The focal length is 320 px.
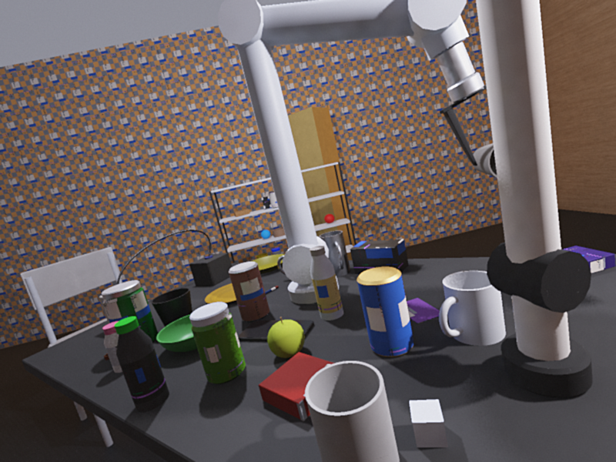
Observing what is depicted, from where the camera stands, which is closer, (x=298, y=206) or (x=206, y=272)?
(x=298, y=206)

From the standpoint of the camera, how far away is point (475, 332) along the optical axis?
1.499 ft

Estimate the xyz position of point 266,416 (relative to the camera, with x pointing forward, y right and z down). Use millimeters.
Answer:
(415, -53, 240)

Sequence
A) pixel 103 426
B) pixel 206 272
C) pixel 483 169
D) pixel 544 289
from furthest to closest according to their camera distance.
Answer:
pixel 103 426 → pixel 206 272 → pixel 483 169 → pixel 544 289

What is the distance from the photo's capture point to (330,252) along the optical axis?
86.5 cm

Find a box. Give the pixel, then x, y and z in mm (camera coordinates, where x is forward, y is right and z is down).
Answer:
(379, 255), at (807, 179, 61)

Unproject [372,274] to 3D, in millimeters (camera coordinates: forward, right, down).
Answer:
(486, 97, 66)

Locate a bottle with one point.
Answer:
(140, 366)

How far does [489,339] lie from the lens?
455 mm

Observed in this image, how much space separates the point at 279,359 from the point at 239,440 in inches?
6.37

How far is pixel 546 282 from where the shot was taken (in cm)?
31.9

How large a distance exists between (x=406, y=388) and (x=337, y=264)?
0.475 m

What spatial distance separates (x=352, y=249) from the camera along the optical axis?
850mm

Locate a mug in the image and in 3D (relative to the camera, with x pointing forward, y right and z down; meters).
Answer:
(356, 426), at (0.274, 0.041, 0.167)

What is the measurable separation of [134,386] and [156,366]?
0.037 metres

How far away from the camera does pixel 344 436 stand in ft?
0.905

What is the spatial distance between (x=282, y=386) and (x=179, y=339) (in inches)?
14.02

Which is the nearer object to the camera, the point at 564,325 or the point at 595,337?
the point at 564,325

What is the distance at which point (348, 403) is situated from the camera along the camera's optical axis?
13.81 inches

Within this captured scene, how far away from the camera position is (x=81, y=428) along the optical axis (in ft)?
5.467
